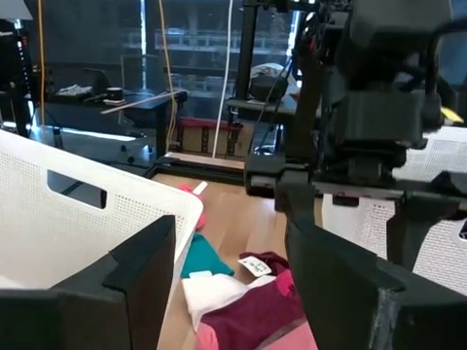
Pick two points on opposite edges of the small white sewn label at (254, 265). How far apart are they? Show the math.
Real span ≈ 4.1 cm
Edge pixels: (246, 258), (265, 274)
Span in the image = √((265 - 246)² + (274 - 258)²) = 25 px
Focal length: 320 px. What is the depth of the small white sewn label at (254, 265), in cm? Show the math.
Distance from the camera = focal length × real span / span in the image = 320 × 4.1 / 25 = 52.5 cm
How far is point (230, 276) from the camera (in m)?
0.482
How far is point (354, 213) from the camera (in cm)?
37.5
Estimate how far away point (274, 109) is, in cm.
114.9
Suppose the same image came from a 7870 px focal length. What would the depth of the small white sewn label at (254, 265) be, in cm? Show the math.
Distance from the camera = focal length × real span / span in the image = 7870 × 4.1 / 25 = 1290.7 cm
